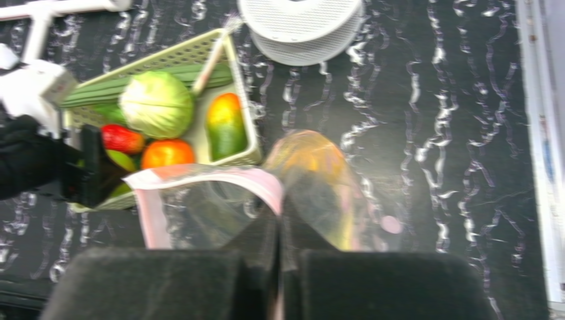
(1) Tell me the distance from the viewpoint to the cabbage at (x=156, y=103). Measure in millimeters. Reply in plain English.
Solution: Measured from the camera, the cabbage at (x=156, y=103) is 389 mm away.
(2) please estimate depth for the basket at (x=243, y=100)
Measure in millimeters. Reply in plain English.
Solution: The basket at (x=243, y=100) lies at roughly 397 mm from the camera.
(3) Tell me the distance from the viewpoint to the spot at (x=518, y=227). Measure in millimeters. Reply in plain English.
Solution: The spot at (x=518, y=227) is at a depth of 371 mm.
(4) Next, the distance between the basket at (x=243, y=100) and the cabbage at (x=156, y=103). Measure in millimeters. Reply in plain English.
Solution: The direct distance between the basket at (x=243, y=100) and the cabbage at (x=156, y=103) works out to 117 mm.
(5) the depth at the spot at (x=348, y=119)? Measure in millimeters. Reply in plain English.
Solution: The z-distance from the camera to the spot at (x=348, y=119) is 449 mm.
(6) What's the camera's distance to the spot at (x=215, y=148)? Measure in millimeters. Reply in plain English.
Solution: As far as I can tell, the spot at (x=215, y=148) is 431 mm from the camera.
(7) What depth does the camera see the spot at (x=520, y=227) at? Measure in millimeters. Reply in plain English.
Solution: The range from the camera to the spot at (x=520, y=227) is 370 mm.
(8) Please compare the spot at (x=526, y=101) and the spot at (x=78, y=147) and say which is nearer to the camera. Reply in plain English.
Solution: Checking the spot at (x=526, y=101) against the spot at (x=78, y=147), the one with less depth is the spot at (x=78, y=147).
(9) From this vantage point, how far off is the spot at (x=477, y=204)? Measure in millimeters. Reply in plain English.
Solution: The camera is separated from the spot at (x=477, y=204) by 386 mm.
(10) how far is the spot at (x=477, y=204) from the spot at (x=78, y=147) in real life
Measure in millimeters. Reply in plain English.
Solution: The spot at (x=477, y=204) lies at a distance from the spot at (x=78, y=147) of about 515 mm.
